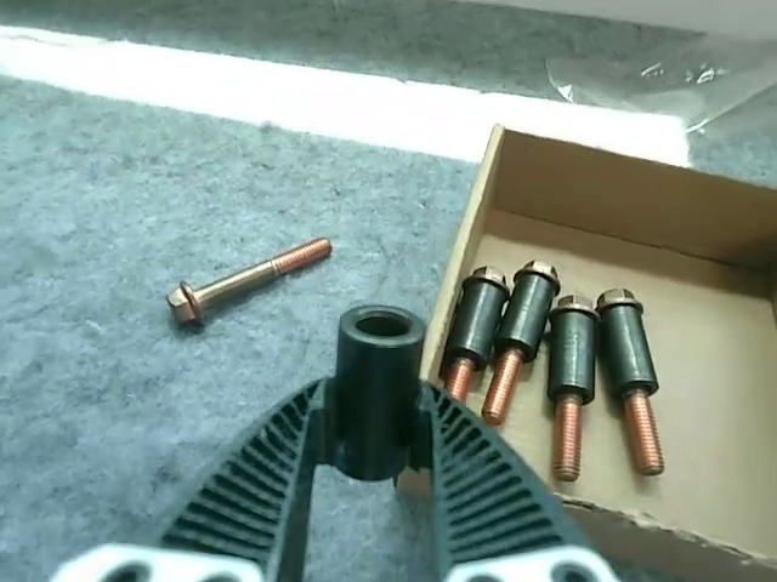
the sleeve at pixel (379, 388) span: 4.0 cm
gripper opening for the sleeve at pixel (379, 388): 1.8 cm
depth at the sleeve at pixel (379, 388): 11.6 cm
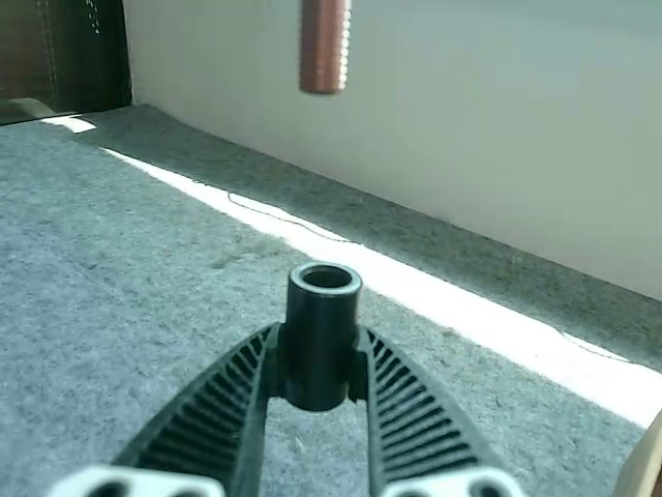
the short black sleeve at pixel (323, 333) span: 3.9 cm
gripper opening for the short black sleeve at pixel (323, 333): 1.8 cm
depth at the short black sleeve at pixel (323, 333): 11.6 cm
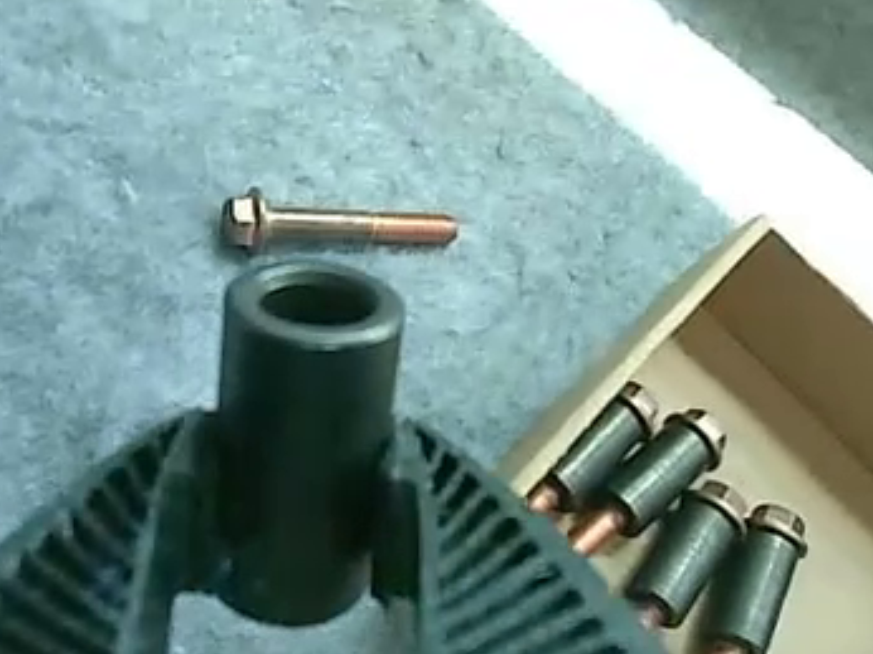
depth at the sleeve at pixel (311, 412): 11.7 cm
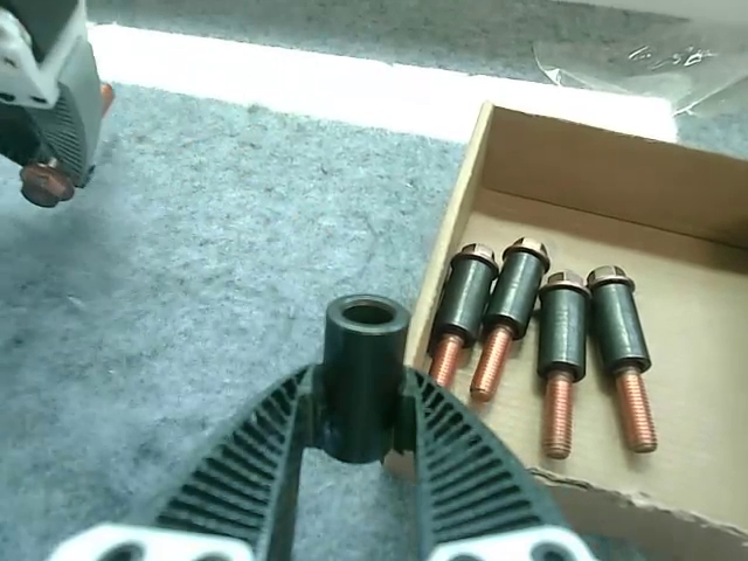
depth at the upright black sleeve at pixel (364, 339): 11.0 cm
